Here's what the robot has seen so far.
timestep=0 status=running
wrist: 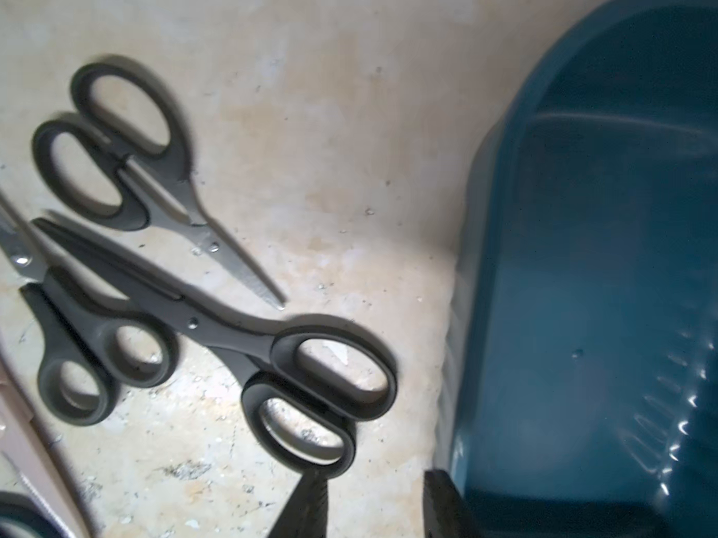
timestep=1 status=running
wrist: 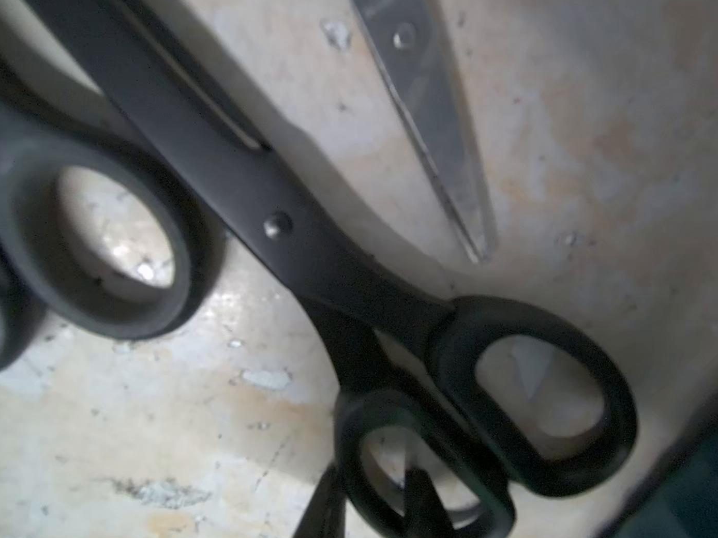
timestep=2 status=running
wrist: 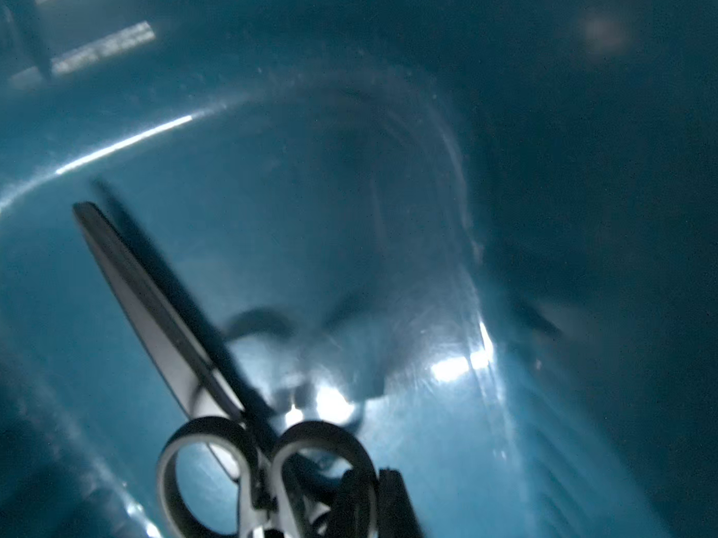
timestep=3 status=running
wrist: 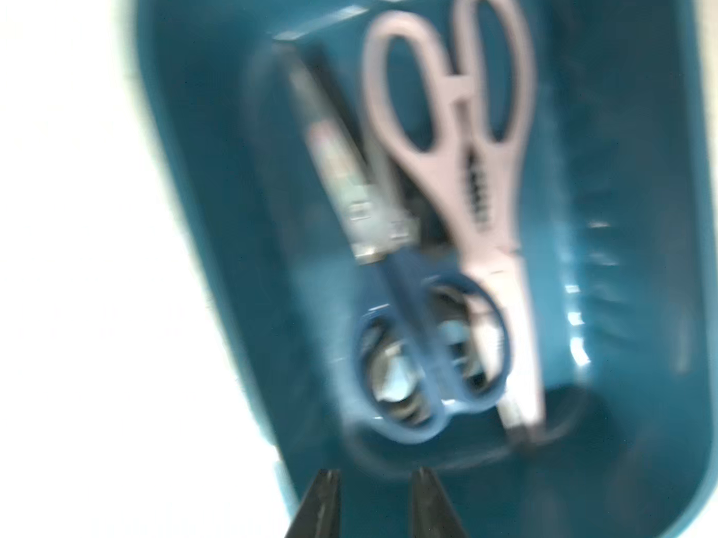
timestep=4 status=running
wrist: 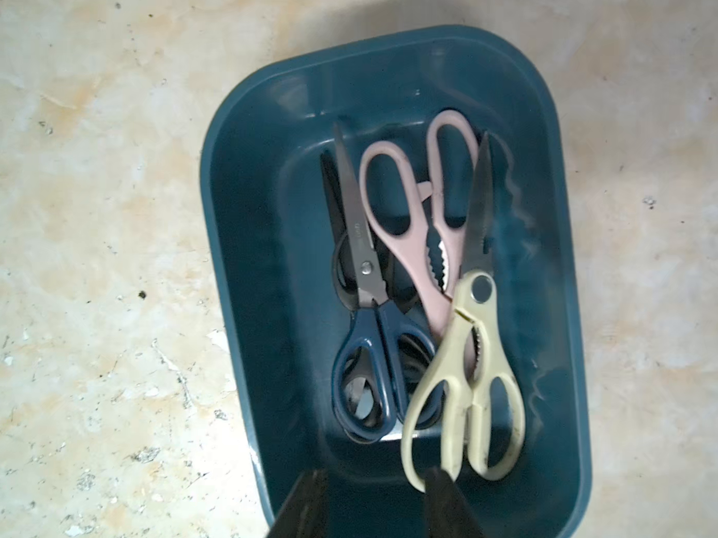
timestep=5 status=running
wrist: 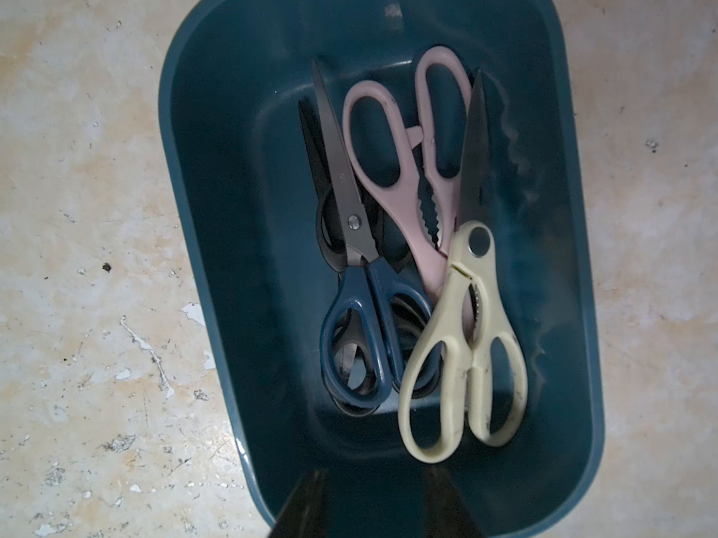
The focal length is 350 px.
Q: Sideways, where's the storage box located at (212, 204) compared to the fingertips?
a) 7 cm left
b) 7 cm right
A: a) 7 cm left
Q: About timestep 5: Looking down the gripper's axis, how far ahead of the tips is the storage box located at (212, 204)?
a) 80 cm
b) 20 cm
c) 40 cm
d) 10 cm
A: d) 10 cm
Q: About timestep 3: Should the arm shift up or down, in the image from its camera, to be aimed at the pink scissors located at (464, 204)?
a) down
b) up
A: b) up
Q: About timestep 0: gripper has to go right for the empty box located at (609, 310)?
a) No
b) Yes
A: b) Yes
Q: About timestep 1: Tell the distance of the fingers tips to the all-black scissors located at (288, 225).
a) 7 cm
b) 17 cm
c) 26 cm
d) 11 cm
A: a) 7 cm
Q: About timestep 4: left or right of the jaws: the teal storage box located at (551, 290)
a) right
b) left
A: a) right
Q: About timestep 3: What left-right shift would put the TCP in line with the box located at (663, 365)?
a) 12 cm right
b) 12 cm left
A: a) 12 cm right
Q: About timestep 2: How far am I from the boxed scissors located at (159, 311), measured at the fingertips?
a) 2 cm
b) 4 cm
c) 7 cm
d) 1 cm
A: c) 7 cm
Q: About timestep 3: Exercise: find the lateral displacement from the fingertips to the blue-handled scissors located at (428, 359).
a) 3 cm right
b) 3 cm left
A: a) 3 cm right
